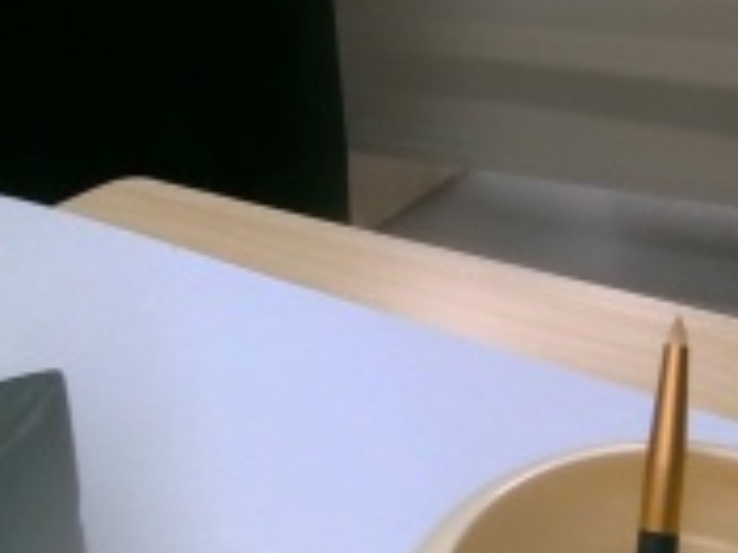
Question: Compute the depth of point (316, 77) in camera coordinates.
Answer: About 1.40 metres

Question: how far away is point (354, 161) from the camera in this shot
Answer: About 2.08 metres

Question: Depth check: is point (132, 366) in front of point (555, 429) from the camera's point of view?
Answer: No

